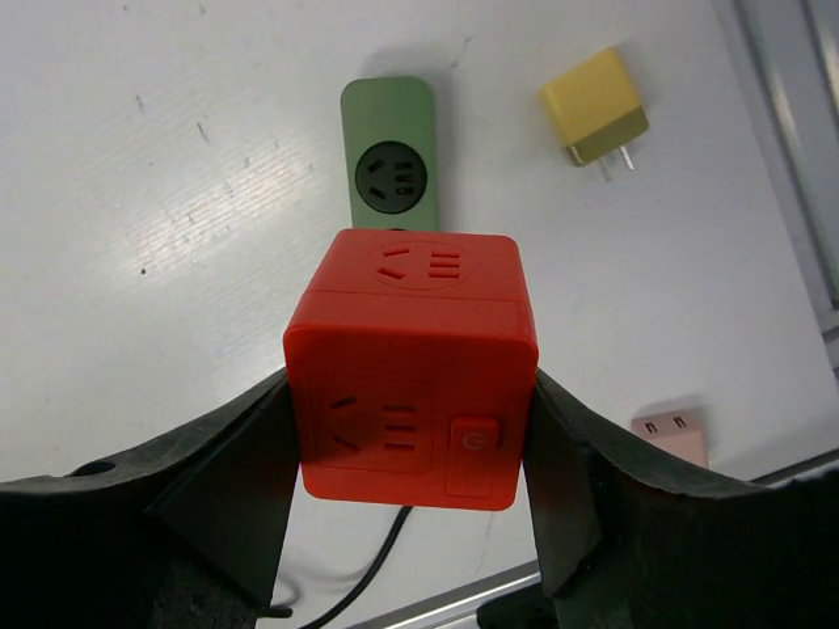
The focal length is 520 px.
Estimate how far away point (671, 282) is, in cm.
30.8
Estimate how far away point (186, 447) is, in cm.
8.4
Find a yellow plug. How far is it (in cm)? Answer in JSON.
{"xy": [593, 104], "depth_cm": 25.2}
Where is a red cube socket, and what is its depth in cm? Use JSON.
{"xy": [412, 353], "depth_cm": 11.7}
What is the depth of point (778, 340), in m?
0.318
